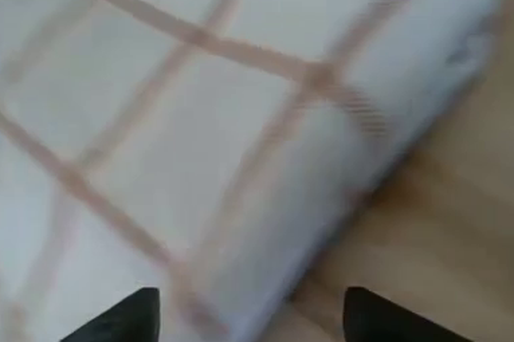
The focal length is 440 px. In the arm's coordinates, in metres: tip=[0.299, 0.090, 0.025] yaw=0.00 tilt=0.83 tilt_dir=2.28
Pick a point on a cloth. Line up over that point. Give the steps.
Cloth: at (163, 129)
Where the gripper would land: (317, 314)
Error right in the image: about -0.045 m
Error up in the image: about 0.065 m
Image right, in the arm's axes = (cos(yaw), sin(yaw)) = (cos(0.00), sin(0.00)) = (1.000, 0.000)
Image up, in the arm's axes = (-sin(yaw), cos(yaw)) = (0.000, 1.000)
Move = error right * image right + error up * image up = -0.045 * (1.000, 0.000) + 0.065 * (0.000, 1.000) = (-0.045, 0.065) m
Target = tip + move = (0.299, 0.090) + (-0.045, 0.065) = (0.254, 0.155) m
Length of the move = sqrt((-0.045)^2 + 0.065^2) = 0.079 m
Already lined up (within 0.02 m)? 0.079 >= 0.02, so no
